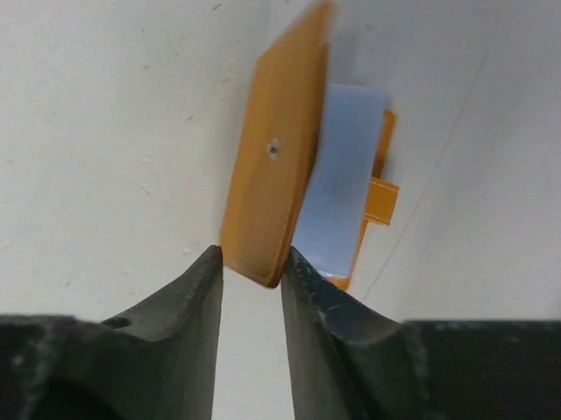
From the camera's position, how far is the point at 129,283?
0.643 ft

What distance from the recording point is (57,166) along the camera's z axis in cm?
19.0

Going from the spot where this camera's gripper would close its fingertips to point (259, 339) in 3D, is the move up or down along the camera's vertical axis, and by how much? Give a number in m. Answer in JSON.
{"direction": "down", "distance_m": 0.054}

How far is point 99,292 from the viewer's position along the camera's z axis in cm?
19.4

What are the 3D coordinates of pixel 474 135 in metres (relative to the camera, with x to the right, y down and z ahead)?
(0.113, -0.044, 0.227)

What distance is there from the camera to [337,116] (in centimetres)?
18.3

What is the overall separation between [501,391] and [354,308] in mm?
58

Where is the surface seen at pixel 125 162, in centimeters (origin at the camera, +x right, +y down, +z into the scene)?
(-8.3, -2.6, 19.6)

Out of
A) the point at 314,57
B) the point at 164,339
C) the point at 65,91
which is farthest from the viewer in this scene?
the point at 65,91

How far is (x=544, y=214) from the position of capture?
235 millimetres

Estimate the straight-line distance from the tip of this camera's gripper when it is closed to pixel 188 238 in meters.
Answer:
0.065

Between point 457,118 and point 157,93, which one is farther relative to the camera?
point 457,118

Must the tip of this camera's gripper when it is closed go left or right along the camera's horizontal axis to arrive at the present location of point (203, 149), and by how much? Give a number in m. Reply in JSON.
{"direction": "left", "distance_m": 0.030}

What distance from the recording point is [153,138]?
0.198 meters

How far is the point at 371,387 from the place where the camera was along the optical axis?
5.3 cm

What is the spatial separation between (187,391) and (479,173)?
0.686 ft

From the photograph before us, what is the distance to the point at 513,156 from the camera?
0.232 metres

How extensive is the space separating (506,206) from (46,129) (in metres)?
0.263

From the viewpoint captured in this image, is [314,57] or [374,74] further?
[374,74]

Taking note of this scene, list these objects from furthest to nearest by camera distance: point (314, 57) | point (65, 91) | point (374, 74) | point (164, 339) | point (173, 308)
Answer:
point (374, 74) → point (65, 91) → point (314, 57) → point (173, 308) → point (164, 339)

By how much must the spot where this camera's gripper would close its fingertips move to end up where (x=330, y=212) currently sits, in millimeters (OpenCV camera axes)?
(35, -17, 36)

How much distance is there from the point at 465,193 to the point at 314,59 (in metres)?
0.141

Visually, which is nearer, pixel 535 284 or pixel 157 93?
pixel 157 93

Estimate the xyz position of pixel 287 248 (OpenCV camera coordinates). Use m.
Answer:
(0.002, 0.013, 0.126)

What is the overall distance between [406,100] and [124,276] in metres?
0.185

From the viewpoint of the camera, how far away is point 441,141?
22.4 centimetres

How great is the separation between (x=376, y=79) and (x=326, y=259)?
0.353 ft
